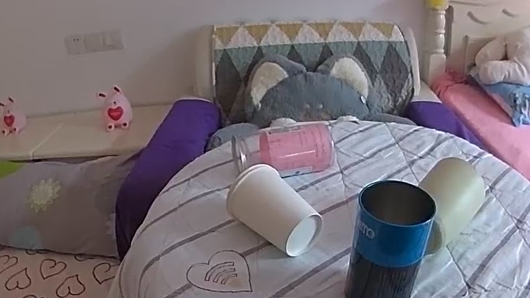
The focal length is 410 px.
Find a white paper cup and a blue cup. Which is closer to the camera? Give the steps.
White paper cup: pixel (271, 210), depth ≈ 42.4 cm
Blue cup: pixel (389, 255), depth ≈ 30.3 cm
Comparison: 30.3 < 42.4
Answer: blue cup
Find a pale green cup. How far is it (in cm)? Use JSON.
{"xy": [455, 192], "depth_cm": 39.1}
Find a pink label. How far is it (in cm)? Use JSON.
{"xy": [287, 147], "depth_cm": 54.3}
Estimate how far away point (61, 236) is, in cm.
115.5
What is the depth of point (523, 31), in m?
1.087
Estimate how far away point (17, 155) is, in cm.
141.4
